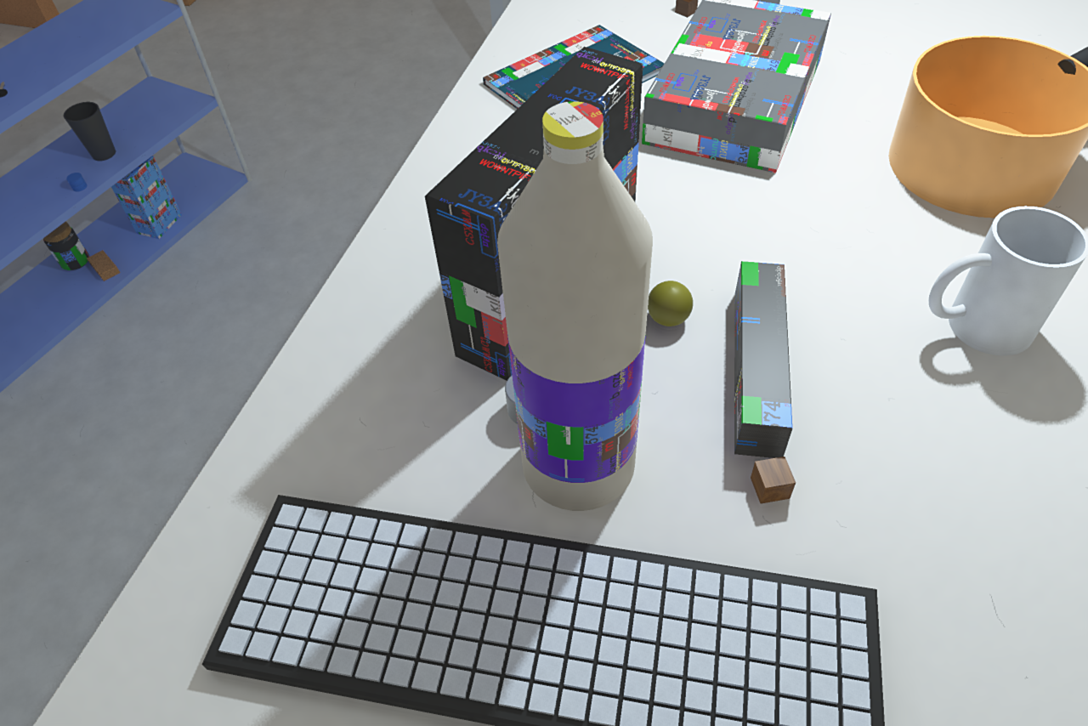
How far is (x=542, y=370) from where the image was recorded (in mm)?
504

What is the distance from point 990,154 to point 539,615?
579mm

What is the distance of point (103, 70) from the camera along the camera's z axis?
2404 millimetres

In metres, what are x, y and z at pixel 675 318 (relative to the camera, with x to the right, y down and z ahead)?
(0.112, -0.038, 0.714)

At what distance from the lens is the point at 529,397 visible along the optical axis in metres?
0.537

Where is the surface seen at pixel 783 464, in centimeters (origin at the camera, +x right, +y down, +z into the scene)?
(17.7, 7.5, 61.7)

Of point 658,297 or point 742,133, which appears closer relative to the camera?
point 658,297

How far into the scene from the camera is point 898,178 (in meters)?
0.851

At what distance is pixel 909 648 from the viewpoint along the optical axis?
550mm

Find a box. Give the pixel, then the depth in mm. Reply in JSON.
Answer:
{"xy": [762, 361], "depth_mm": 655}

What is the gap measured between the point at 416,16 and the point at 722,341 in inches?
84.36

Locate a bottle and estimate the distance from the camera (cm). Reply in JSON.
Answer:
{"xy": [576, 315], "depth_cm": 45.9}

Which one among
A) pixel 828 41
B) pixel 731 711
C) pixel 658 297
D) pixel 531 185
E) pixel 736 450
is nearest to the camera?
pixel 531 185

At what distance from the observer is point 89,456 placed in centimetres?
154.7

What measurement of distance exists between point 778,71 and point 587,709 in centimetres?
67.0

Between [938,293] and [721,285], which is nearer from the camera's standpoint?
[938,293]

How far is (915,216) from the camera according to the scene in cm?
81.6

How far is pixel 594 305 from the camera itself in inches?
17.87

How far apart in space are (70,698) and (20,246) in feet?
4.302
